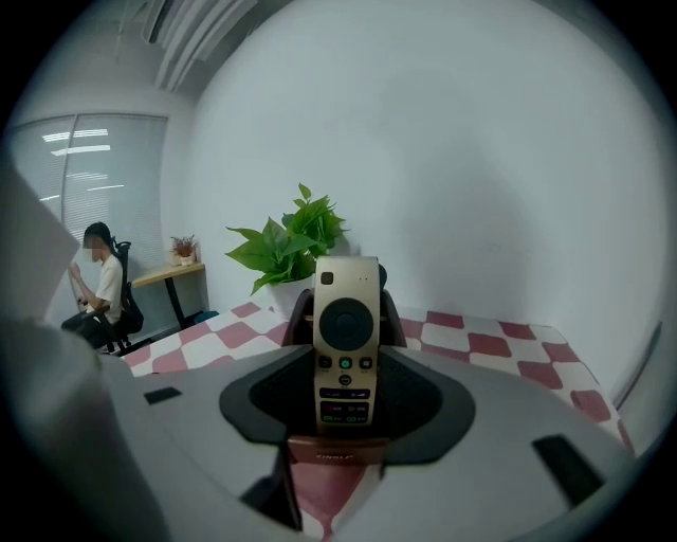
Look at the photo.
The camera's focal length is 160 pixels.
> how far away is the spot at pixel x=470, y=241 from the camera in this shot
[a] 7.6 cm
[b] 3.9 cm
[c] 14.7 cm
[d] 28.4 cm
d
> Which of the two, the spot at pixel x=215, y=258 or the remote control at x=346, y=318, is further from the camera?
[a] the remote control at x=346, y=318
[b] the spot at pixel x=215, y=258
b
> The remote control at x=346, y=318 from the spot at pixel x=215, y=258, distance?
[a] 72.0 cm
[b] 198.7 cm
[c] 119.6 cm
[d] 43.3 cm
c
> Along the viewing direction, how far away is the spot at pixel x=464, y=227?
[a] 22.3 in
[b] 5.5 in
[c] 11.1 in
c
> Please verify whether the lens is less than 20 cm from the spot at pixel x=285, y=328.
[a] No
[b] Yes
a
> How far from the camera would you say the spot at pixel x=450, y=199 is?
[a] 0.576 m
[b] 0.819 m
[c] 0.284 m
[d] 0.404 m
c
